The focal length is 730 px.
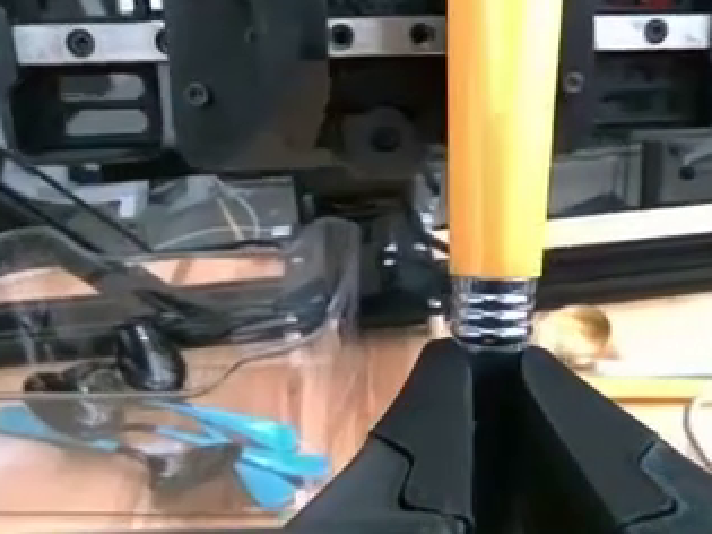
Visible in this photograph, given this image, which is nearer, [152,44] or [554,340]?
[152,44]

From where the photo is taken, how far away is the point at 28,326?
1.740 feet

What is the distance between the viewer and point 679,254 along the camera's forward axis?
59.8 cm

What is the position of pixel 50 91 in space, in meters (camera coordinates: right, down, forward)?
(-0.077, -0.045, 0.194)

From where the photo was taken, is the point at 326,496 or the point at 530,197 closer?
the point at 326,496

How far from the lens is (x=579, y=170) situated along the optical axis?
125.60 inches

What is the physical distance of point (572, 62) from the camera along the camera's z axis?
17.0 cm

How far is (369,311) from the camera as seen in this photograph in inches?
21.93

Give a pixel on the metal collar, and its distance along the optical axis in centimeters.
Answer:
(493, 313), 10.1 centimeters

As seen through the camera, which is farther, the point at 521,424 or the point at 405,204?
the point at 405,204

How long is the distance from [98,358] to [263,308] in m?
0.121

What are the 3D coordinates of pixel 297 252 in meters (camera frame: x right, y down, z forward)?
(-0.045, -0.012, 0.596)

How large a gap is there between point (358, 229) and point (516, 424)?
455 mm

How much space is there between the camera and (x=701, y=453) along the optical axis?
1.281ft

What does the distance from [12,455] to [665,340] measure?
1.357 ft

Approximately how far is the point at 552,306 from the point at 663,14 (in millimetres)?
399

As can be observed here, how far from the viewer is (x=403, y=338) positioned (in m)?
0.546

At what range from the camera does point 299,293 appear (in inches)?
23.00
